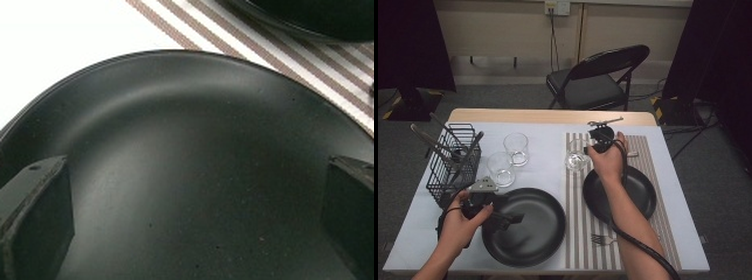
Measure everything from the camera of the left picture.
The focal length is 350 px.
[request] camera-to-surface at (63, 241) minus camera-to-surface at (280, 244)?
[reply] approx. -3.3 inches
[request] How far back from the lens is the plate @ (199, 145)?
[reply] approx. 7.3 inches
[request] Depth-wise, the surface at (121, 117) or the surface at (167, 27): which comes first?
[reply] the surface at (121, 117)
